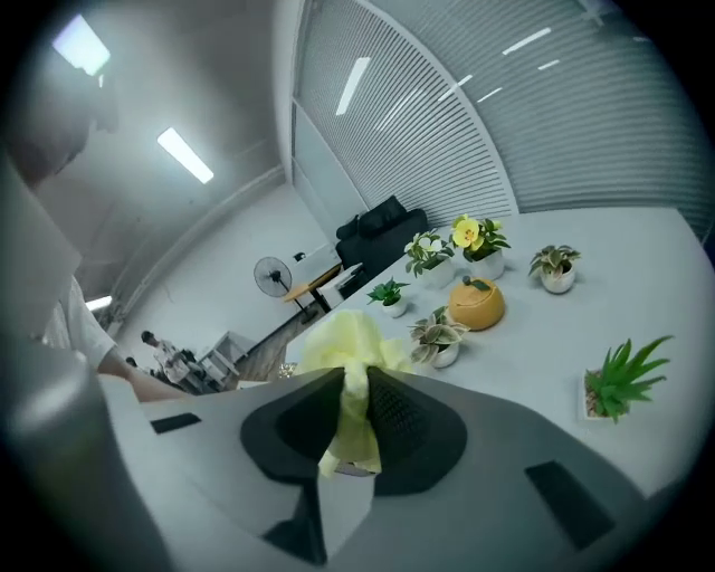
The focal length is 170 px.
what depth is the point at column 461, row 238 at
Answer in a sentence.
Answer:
Seen from the camera, the point at column 461, row 238 lies at a depth of 11.7 in.
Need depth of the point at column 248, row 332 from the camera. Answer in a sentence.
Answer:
Measured from the camera, the point at column 248, row 332 is 133.0 in away.
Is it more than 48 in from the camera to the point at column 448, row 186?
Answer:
no
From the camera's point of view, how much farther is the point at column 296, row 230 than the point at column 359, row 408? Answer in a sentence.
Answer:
From the camera, the point at column 296, row 230 is more distant than the point at column 359, row 408 by 132.2 in.
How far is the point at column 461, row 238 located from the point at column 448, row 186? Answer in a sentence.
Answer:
The real-world distance between the point at column 461, row 238 and the point at column 448, row 186 is approximately 23.3 in.
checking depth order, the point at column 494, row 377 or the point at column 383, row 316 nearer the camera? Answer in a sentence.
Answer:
Of the point at column 494, row 377 and the point at column 383, row 316, the one in front from the camera's view is the point at column 494, row 377.
